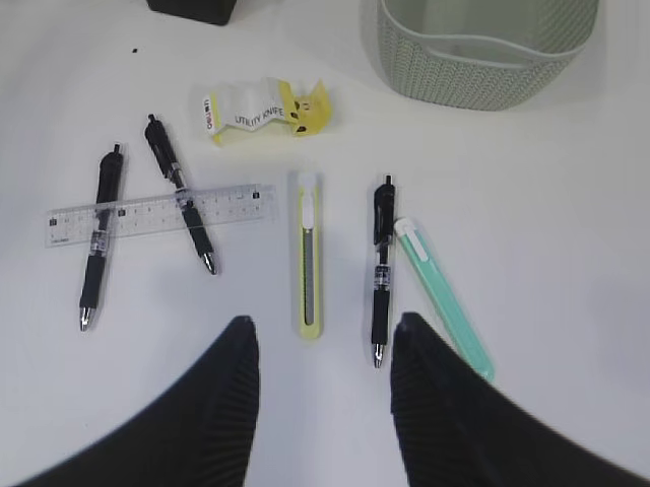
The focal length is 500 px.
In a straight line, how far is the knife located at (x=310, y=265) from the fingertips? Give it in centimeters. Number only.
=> 24.3
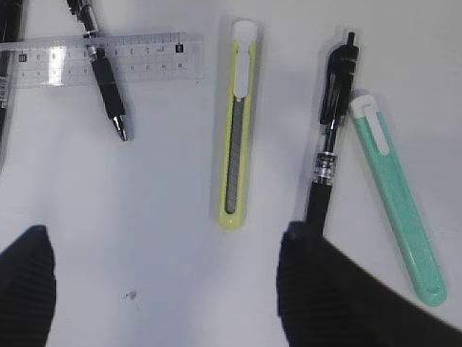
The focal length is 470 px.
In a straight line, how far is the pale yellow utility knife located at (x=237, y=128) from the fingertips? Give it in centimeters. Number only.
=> 17.3
